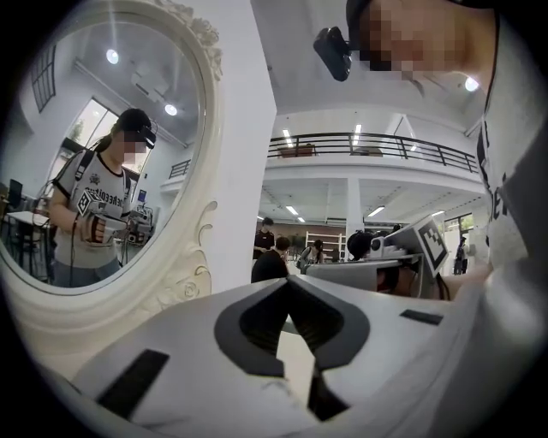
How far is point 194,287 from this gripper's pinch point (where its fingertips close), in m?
0.28

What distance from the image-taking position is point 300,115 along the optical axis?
2681mm

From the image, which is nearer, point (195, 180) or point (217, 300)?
point (217, 300)

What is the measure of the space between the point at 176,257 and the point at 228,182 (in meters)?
0.28

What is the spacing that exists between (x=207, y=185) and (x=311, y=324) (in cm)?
33.6

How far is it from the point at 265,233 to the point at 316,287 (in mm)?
2099

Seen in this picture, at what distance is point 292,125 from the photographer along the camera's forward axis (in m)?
2.94

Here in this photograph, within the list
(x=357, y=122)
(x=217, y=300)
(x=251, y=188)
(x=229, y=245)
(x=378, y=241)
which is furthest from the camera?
(x=357, y=122)

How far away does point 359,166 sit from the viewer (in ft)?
6.80

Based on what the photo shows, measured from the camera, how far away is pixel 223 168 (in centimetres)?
38.0

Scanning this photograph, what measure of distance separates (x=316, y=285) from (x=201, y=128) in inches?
16.25

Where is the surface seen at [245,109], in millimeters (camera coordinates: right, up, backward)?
(-145, 456, -439)

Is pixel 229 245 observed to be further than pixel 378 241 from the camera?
Yes

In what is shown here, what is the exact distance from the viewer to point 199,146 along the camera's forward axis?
0.904 ft

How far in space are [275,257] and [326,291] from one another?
138.1 cm

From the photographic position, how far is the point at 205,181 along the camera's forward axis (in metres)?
0.28

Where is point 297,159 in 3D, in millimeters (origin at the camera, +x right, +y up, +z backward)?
(347, 1141, -2405)

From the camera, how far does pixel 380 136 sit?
7.118 feet

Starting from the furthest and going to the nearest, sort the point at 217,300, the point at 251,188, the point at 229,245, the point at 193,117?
1. the point at 251,188
2. the point at 229,245
3. the point at 193,117
4. the point at 217,300

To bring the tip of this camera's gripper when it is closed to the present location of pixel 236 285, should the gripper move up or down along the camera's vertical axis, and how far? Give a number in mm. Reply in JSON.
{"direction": "down", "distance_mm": 224}

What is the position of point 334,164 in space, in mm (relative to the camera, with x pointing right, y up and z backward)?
(1002, 972, -2181)

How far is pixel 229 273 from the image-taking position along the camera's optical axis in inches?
16.85

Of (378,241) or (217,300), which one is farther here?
(378,241)

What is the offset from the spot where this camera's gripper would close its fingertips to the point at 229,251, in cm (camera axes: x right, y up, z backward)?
(-18.7, -6.9, -31.9)

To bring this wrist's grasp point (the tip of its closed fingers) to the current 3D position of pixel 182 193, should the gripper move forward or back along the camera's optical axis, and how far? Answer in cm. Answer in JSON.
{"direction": "forward", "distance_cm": 14.3}

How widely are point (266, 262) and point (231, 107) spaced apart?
1.36m

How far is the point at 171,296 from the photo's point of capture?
202 millimetres
